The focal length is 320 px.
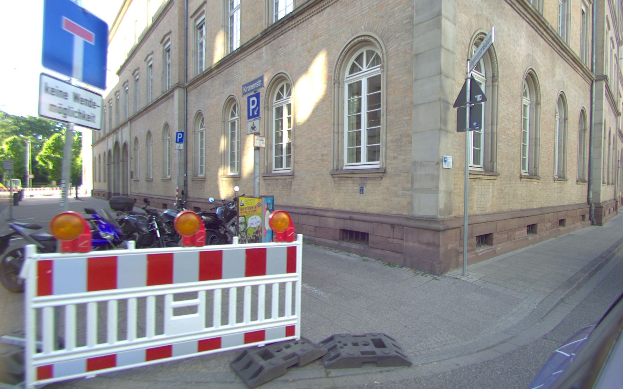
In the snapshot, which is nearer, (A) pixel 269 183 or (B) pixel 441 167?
(B) pixel 441 167

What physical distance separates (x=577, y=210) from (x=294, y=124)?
1075 centimetres

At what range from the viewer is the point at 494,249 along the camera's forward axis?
22.4 feet

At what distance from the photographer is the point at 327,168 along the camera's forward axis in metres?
7.78

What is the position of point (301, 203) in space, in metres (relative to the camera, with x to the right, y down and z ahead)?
(-0.14, 0.33, 8.56)

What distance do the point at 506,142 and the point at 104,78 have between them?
8.00 meters

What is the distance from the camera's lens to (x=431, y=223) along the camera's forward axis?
5.53 m

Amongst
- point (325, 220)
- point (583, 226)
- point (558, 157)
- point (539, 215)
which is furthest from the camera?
point (583, 226)

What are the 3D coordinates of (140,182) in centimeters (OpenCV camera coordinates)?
(-1074, -48, 2066)

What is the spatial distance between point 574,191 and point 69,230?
14.8 m

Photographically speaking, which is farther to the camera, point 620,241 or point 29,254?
point 620,241

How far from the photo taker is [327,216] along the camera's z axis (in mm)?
7664

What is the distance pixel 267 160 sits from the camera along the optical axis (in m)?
9.89

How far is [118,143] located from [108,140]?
5.17 m

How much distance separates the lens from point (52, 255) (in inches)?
177

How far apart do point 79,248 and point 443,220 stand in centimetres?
560

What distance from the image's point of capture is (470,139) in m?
6.36

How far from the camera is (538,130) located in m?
9.17

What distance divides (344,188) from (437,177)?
230 cm

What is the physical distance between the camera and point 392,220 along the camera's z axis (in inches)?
247

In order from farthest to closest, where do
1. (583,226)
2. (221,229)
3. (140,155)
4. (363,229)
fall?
(140,155)
(583,226)
(363,229)
(221,229)

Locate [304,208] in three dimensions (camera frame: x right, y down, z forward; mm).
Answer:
(-81, 443, 8460)

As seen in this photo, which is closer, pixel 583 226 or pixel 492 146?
pixel 492 146
